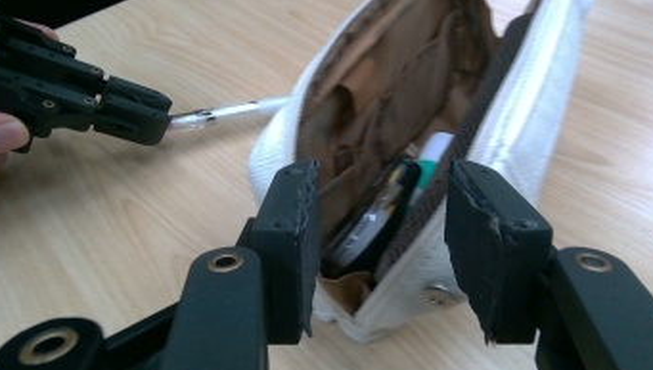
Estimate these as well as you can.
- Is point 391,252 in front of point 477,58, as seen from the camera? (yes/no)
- Yes
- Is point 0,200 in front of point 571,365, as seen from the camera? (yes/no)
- No
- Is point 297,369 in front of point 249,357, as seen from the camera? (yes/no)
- No
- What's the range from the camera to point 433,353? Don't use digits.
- Nineteen centimetres
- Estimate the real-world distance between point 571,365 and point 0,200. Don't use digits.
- Thirty-three centimetres
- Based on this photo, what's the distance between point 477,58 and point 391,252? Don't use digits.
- Nineteen centimetres
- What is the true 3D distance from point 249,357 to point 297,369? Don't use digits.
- Sixteen centimetres
